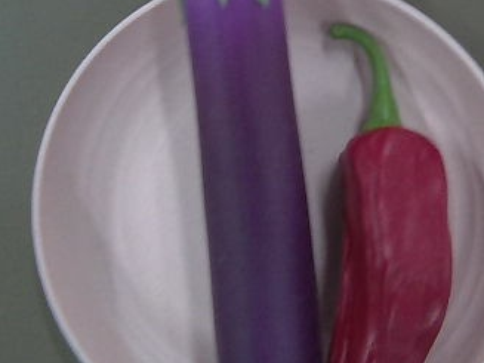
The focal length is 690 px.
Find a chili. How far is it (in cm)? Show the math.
Position in the image: (392, 308)
Endpoints: (343, 248), (450, 249)
Apparent span = √((450 − 343)² + (249 − 248)²) = 107 px
Physical span ≈ 4.2 cm
Depth = focal length × physical span / apparent span = 690 × 4.2 / 107 = 27.1 cm
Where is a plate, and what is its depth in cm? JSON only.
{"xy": [129, 206], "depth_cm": 29.7}
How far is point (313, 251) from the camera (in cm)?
28.6
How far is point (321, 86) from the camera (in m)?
0.292
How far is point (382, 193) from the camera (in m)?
0.271
